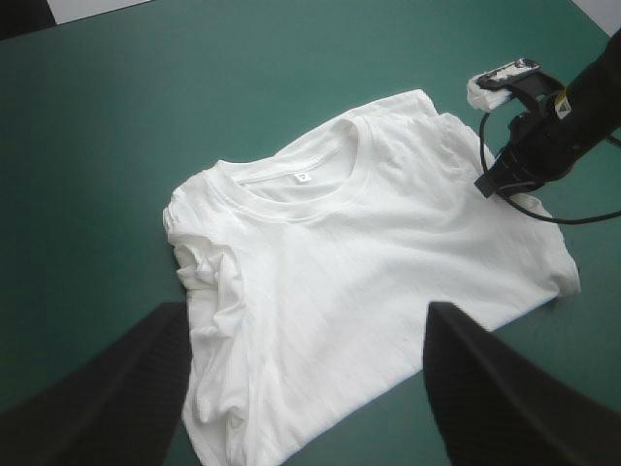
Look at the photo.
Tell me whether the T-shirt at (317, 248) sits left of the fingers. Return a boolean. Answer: false
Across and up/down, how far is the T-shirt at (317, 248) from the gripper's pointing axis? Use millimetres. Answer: right: 13 / down: 140
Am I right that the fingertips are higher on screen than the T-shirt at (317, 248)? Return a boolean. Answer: false
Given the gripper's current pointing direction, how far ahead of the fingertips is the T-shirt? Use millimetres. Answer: 345
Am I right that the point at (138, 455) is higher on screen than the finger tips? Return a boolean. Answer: false
